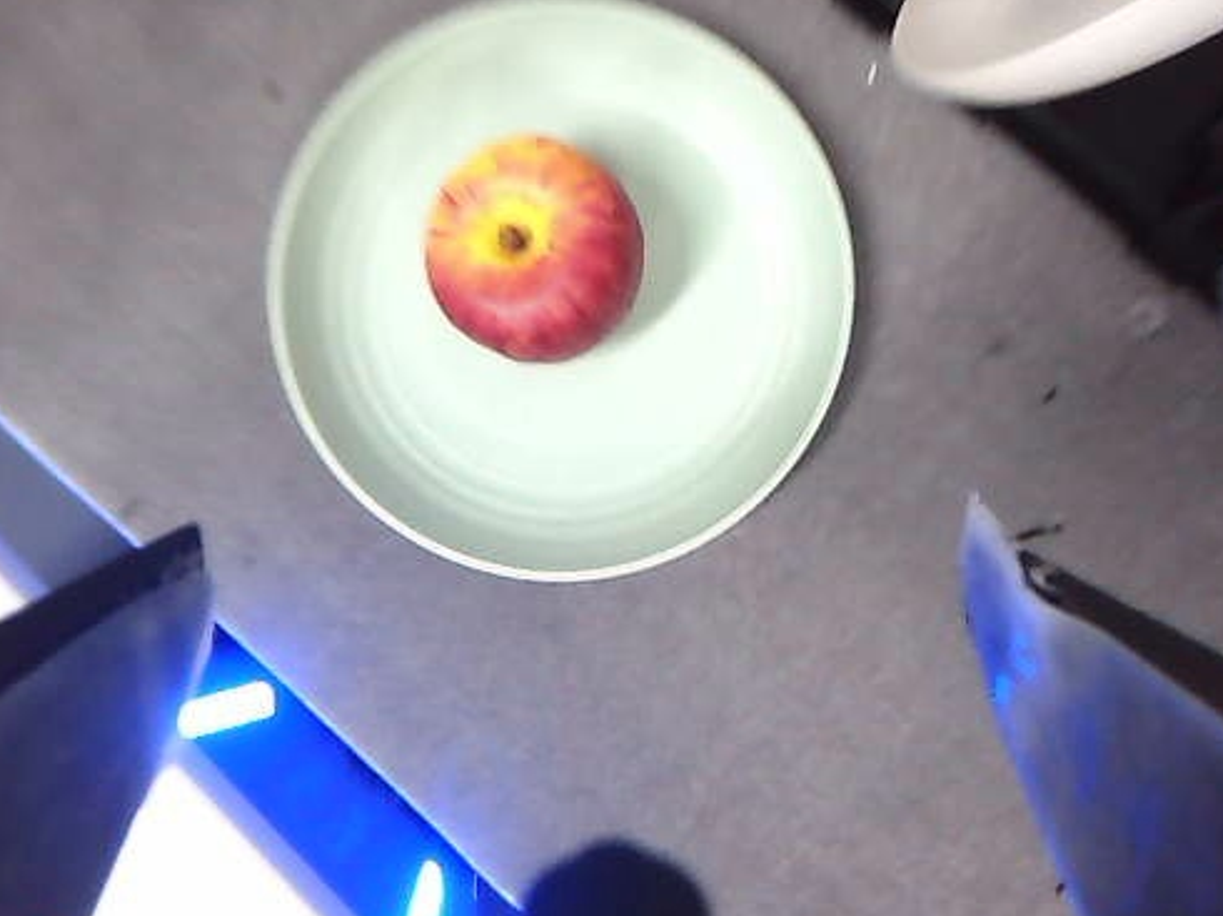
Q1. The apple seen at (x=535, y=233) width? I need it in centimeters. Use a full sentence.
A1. The breadth of the apple seen at (x=535, y=233) is about 6.7 centimeters.

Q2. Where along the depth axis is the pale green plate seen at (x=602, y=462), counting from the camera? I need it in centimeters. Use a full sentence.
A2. The pale green plate seen at (x=602, y=462) lies at roughly 39.8 centimeters from the camera.

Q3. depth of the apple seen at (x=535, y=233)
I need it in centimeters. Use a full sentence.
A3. The distance between the lens and the apple seen at (x=535, y=233) is 34.2 centimeters.

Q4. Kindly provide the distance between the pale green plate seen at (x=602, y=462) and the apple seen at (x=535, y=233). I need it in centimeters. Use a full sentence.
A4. The 3D distance between the pale green plate seen at (x=602, y=462) and the apple seen at (x=535, y=233) comes to 9.7 centimeters.

